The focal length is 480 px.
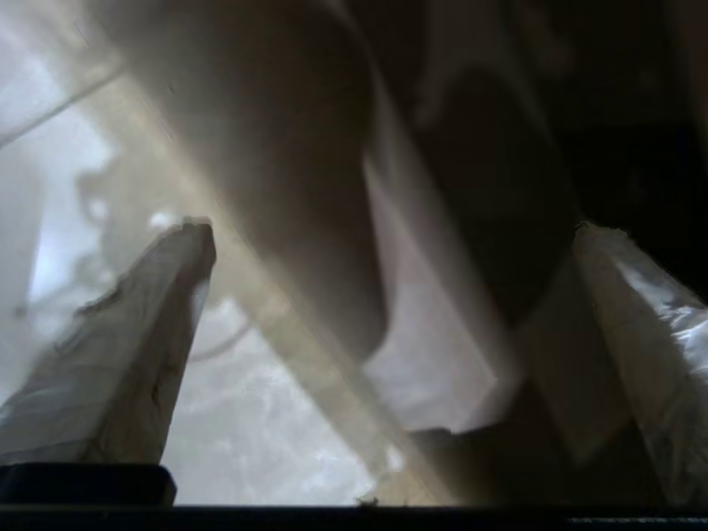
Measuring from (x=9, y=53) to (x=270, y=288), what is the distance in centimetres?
32.4

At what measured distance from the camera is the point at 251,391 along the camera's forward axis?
1.818 feet

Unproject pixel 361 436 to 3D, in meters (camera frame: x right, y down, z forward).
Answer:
(0.008, 0.221, 0.615)

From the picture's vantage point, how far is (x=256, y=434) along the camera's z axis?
1.858ft

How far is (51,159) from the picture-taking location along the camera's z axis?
1.461 feet

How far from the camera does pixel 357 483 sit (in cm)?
62.7

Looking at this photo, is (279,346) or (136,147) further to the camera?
(279,346)

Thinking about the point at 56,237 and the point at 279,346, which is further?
the point at 279,346

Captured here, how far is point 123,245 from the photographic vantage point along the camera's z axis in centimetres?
48.0

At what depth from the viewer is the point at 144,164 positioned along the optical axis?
1.551ft

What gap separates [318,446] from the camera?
59.7 cm

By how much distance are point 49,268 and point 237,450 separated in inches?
11.24

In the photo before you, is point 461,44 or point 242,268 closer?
point 461,44

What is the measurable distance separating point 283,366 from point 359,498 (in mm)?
221

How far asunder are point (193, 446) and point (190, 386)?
0.243 ft

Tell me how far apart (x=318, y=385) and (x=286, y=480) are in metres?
0.128

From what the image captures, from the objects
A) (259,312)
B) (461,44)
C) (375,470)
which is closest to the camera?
(461,44)

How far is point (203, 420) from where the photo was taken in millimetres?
542

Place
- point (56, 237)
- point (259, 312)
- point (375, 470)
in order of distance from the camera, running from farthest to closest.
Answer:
point (375, 470) > point (259, 312) > point (56, 237)

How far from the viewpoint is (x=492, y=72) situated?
12.74 inches

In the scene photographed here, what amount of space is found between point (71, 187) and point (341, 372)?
0.355 m

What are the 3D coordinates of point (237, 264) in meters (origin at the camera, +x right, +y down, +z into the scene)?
(-0.128, -0.002, 0.523)

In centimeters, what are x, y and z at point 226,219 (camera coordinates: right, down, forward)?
(-13.7, -5.0, 51.0)
